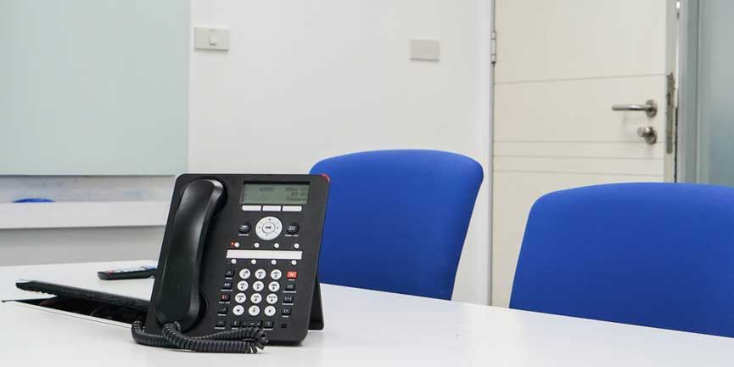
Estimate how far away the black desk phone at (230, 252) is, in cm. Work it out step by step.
Edges: (133, 325), (324, 324)
Real size parallel to the image plane ~ 22.4 cm
Size in pixels = sqrt((324 - 133)**2 + (325 - 324)**2) = 191 px
Focal length ~ 950 px
Depth = focal length * real size / size in pixels = 950 * 22.4 / 191 = 111.4 cm
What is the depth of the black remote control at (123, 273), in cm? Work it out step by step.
Edges: (97, 276), (156, 271)
Real size parallel to the image plane ~ 10.1 cm
Size in pixels = sqrt((156 - 97)**2 + (276 - 271)**2) = 59 px
Depth = focal length * real size / size in pixels = 950 * 10.1 / 59 = 162.6 cm
